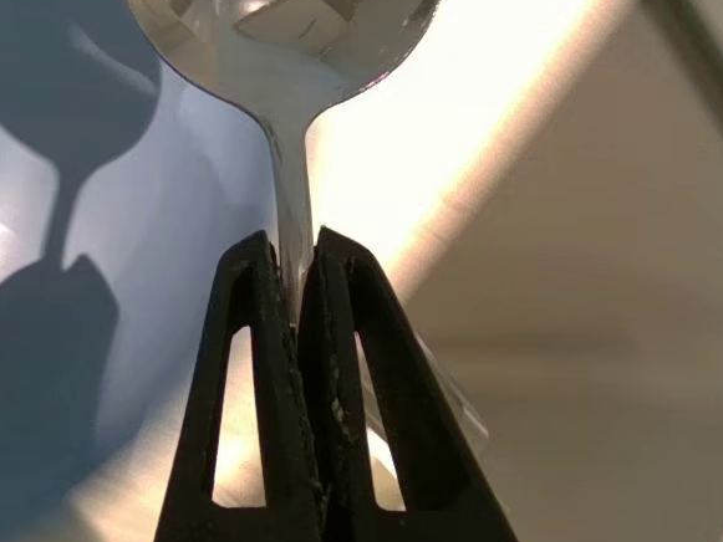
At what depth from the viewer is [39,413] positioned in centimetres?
15.7

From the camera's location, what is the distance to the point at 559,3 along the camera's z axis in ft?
0.908

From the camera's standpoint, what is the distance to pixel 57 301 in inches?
6.48

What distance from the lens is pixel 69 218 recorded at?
0.168 metres

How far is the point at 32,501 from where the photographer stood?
14.3 centimetres

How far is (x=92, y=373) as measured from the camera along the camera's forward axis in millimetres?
164

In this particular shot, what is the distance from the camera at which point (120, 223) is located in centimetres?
17.4

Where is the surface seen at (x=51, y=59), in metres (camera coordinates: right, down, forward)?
(-0.069, -0.047, 0.170)

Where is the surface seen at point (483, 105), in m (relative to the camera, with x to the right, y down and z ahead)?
(0.035, -0.050, 0.255)

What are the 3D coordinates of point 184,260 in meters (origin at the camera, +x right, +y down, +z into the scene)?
(-0.040, -0.002, 0.178)

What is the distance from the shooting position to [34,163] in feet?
0.543

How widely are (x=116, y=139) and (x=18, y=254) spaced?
3.5cm

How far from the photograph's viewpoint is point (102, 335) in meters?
0.168
